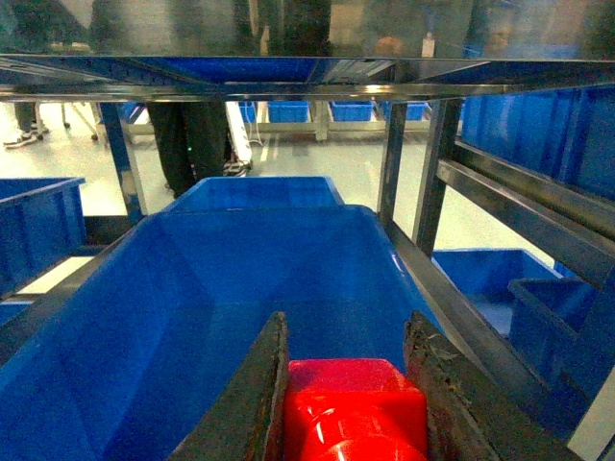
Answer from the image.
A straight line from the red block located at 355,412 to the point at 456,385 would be 2.0 centimetres long.
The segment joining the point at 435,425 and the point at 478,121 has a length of 99.6 centimetres.
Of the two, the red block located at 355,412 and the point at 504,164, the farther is the point at 504,164.
